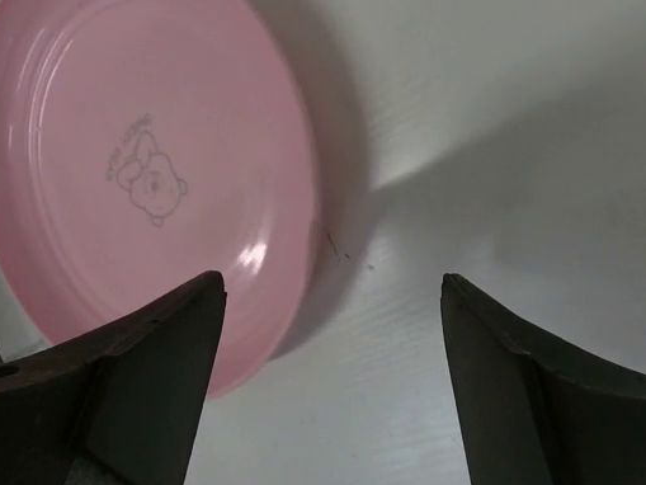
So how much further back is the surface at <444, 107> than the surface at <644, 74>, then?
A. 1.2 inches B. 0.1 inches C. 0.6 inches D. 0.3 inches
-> A
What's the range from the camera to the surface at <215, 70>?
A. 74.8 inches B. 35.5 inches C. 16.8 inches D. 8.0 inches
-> D
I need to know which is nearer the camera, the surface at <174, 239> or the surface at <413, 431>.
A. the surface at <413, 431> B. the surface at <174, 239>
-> A
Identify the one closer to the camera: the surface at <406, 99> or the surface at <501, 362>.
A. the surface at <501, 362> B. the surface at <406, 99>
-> A
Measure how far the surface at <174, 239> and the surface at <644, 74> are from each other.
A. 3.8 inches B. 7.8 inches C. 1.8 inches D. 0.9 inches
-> B
